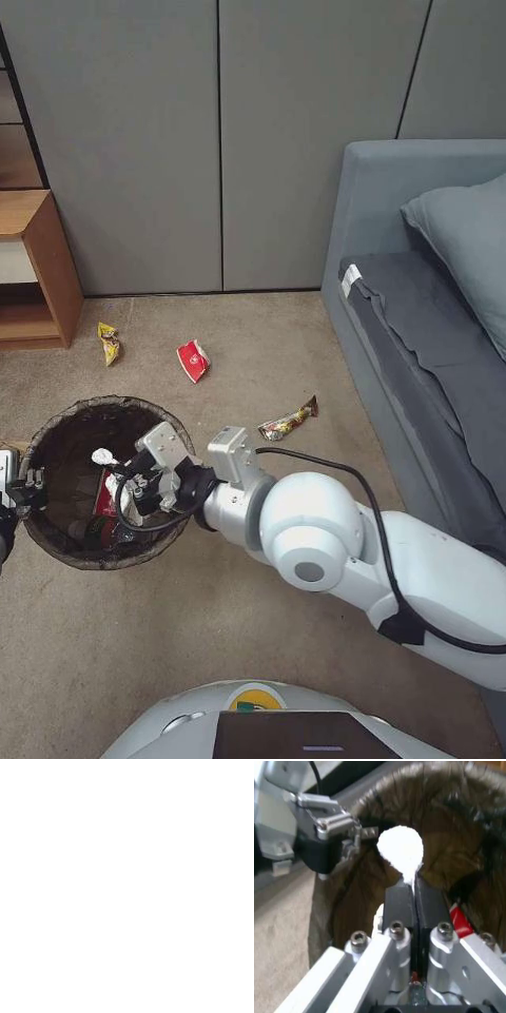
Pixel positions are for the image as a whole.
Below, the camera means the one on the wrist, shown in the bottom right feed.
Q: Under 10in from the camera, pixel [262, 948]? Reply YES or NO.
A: NO
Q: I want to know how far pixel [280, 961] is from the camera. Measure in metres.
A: Approx. 0.695m
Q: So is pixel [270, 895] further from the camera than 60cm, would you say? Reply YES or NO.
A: YES
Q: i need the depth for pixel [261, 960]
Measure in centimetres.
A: Approx. 71.7cm
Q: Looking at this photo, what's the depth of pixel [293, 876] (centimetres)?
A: Approx. 89.8cm
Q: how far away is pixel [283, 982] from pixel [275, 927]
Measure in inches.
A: Approx. 7.9in
